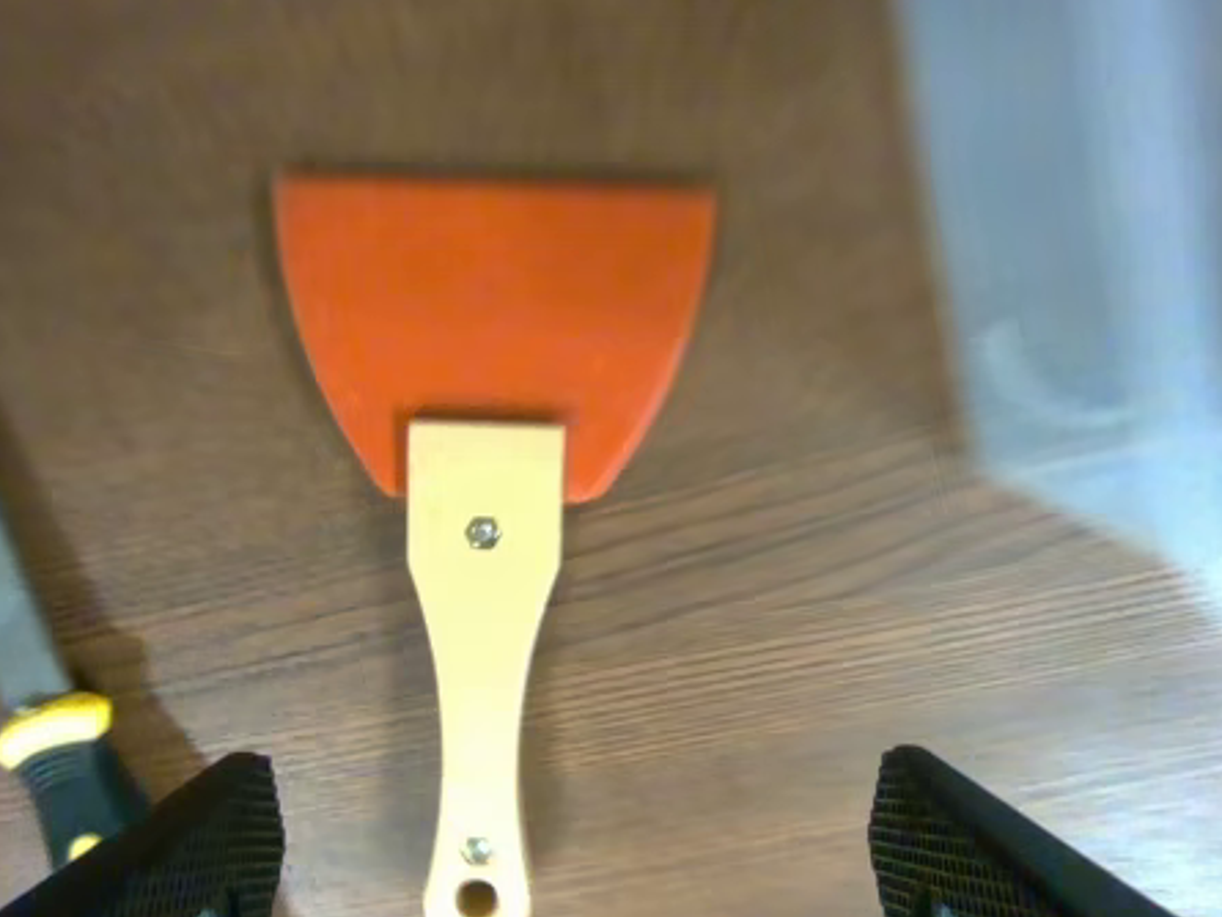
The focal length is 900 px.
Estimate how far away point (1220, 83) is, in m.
0.20
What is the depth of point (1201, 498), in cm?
21.1
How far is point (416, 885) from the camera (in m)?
0.22
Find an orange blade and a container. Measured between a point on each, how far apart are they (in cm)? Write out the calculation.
Orange blade: pixel (498, 297), depth ~ 19.9 cm
Container: pixel (1187, 135), depth ~ 19.9 cm
Gap across the image ~ 16.0 cm
Depth gap = 19.9 - 19.9 = 0.0 cm
Straight-line distance = sqrt(gap across the image**2 + depth gap**2) = sqrt(16.0**2 + 0.0**2) = 16.0 cm
